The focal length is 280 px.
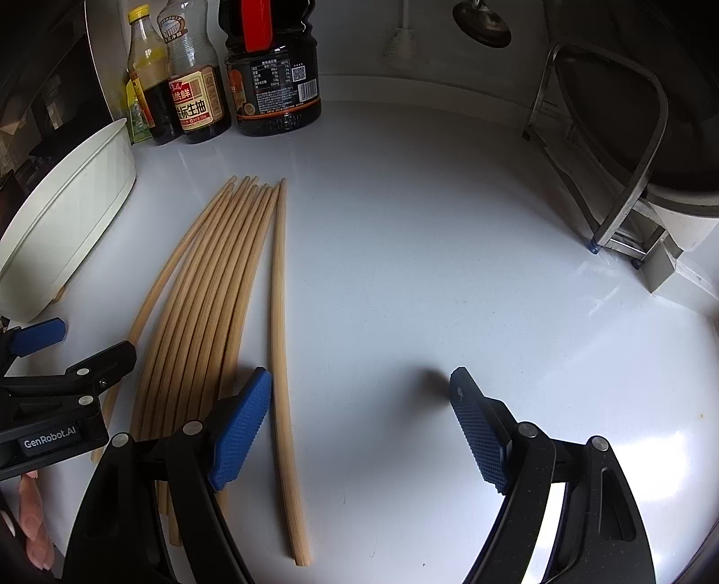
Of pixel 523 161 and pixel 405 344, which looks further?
pixel 523 161

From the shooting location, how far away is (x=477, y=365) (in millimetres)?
124

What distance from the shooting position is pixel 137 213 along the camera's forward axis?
7.61 inches

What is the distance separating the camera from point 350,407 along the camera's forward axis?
115mm

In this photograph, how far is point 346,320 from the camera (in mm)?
137

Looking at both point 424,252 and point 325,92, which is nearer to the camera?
point 424,252

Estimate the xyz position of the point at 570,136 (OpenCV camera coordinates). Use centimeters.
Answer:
(29.3, -23.8, 24.8)

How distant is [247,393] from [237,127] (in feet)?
1.114

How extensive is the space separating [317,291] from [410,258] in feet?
0.185

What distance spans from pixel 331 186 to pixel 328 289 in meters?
0.095

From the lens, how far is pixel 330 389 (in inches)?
4.70

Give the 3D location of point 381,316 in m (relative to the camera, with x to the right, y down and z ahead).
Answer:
(0.010, 0.005, 0.138)

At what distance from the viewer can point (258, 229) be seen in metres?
0.167

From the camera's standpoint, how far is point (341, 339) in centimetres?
13.2

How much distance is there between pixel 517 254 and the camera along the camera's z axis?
6.38 inches

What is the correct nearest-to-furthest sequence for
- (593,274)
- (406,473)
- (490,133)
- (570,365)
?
(406,473)
(570,365)
(593,274)
(490,133)

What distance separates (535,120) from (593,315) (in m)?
0.283

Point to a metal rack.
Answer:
[606,157]
